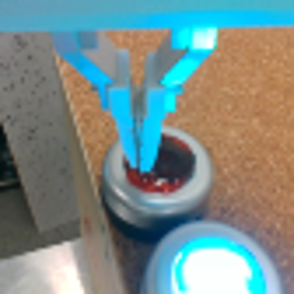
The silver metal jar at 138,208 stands 4 cm high.
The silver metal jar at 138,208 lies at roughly 20 cm from the camera.
